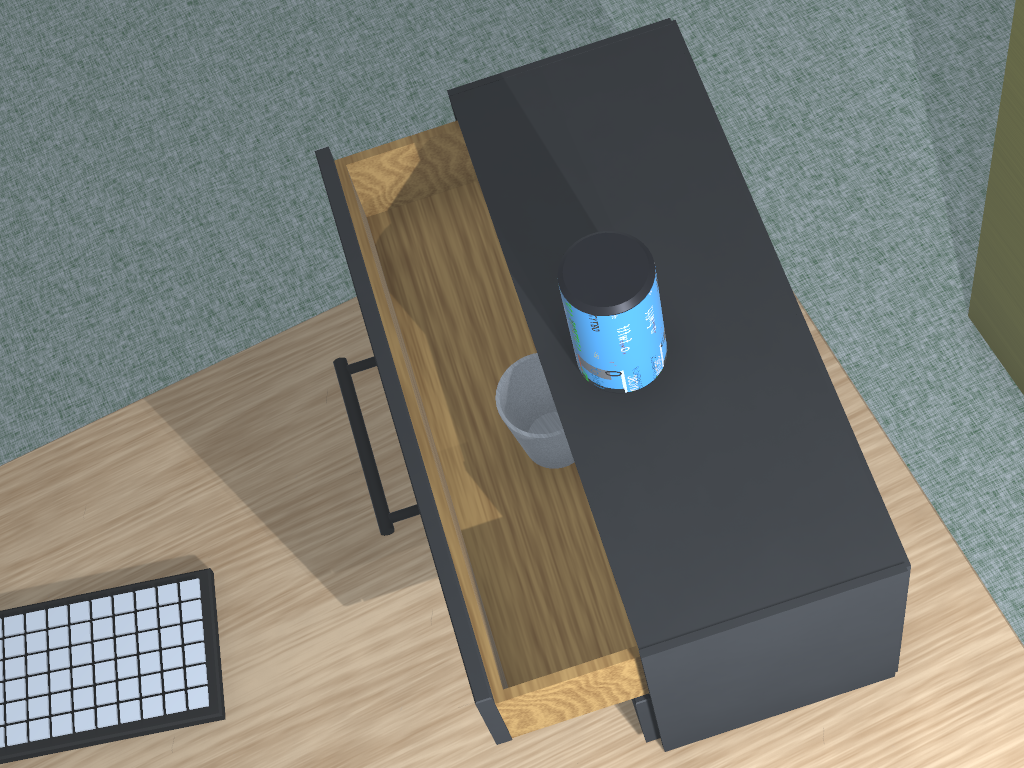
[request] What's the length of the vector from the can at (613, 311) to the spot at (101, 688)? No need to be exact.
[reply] 0.6m
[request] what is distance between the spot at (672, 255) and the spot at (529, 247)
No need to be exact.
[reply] 0.1m
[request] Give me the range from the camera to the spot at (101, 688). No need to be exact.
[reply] 1.5m
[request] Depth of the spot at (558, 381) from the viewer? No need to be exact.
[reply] 1.3m
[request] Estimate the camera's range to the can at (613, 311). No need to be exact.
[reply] 1.2m
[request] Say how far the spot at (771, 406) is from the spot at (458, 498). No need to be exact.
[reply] 0.3m
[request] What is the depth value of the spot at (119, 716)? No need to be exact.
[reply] 1.5m
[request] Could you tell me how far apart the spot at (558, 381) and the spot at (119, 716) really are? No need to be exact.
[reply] 0.5m
